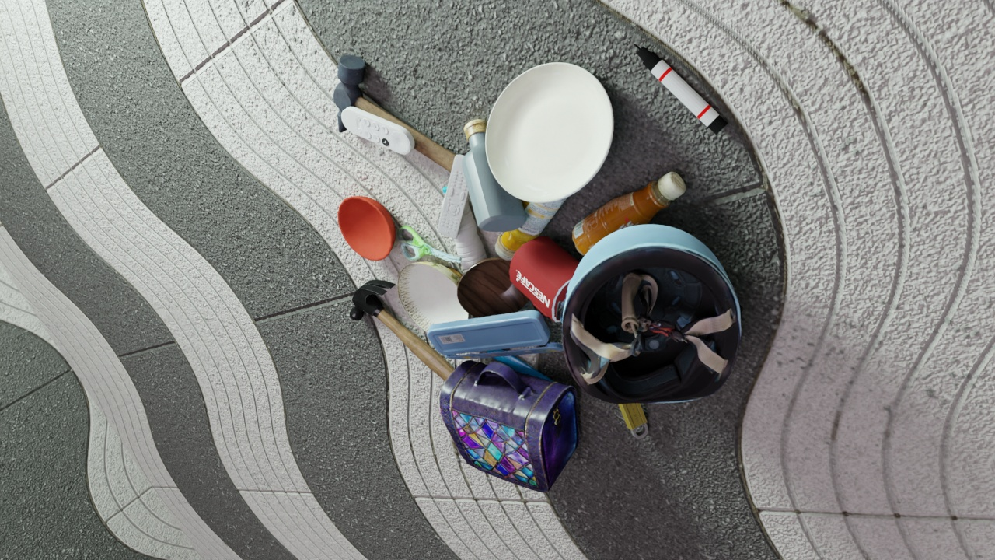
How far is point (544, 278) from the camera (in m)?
1.004
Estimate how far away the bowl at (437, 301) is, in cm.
120.6
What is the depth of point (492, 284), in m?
1.113
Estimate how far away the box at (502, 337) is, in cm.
115.0
